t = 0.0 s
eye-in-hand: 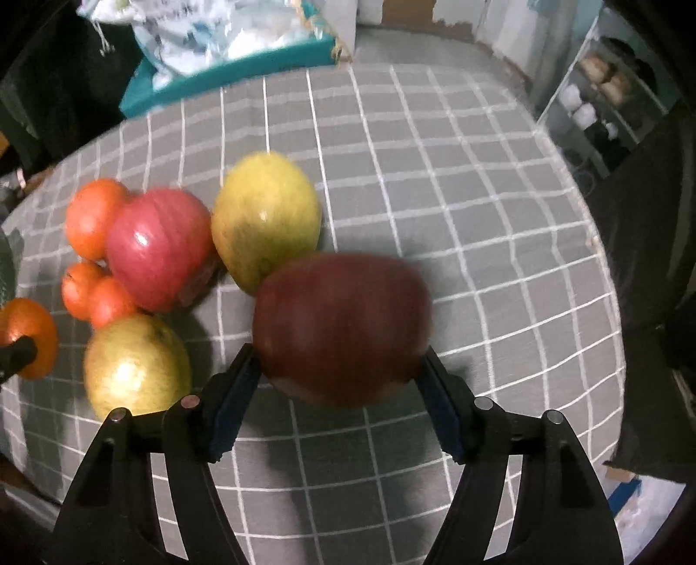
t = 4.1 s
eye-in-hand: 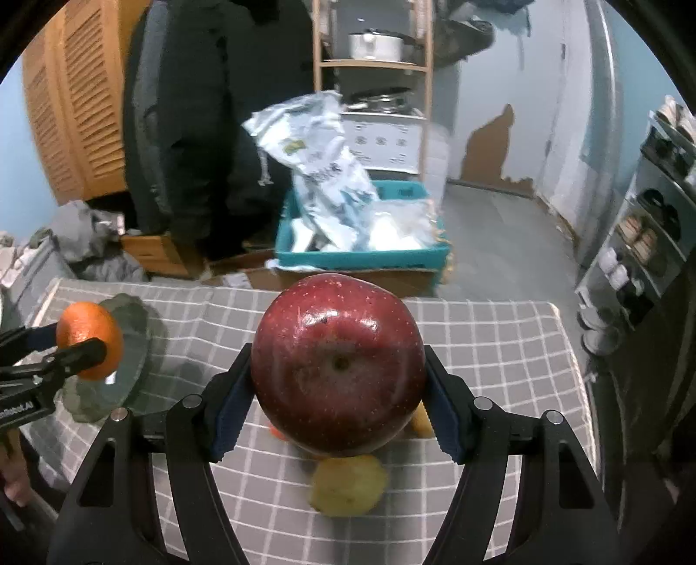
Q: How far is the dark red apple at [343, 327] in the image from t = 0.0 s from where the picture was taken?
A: 3.5 inches
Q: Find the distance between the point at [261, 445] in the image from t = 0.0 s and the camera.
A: 5.2 inches
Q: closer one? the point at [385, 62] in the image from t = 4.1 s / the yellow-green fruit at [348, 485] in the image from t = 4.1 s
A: the yellow-green fruit at [348, 485] in the image from t = 4.1 s
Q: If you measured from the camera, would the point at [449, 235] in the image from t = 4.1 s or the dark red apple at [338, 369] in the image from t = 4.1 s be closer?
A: the dark red apple at [338, 369] in the image from t = 4.1 s
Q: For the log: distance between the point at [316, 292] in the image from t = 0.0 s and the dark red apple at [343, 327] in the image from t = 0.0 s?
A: 0.6 inches
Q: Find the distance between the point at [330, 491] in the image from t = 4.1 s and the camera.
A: 7.4 inches
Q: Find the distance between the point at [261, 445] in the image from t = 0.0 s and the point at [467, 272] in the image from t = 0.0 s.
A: 6.5 inches
